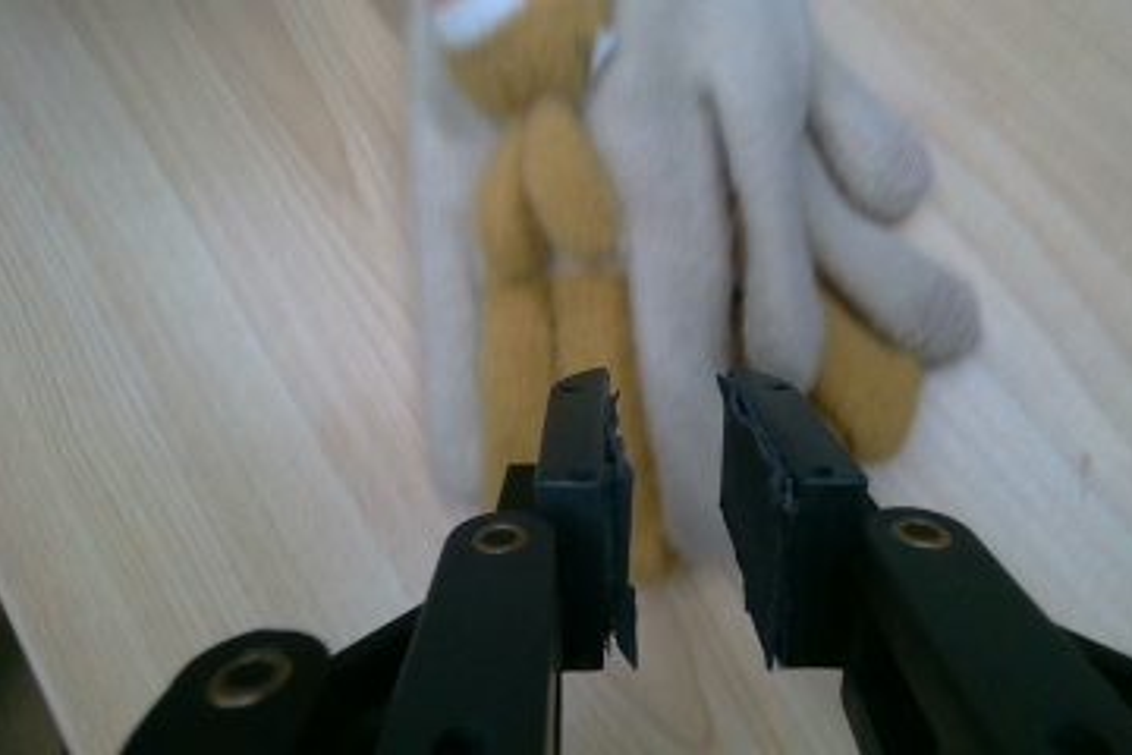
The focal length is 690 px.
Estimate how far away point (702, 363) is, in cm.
12.5
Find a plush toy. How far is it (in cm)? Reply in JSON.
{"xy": [599, 234], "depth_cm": 11.7}
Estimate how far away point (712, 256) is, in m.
0.127
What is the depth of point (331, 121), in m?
0.178
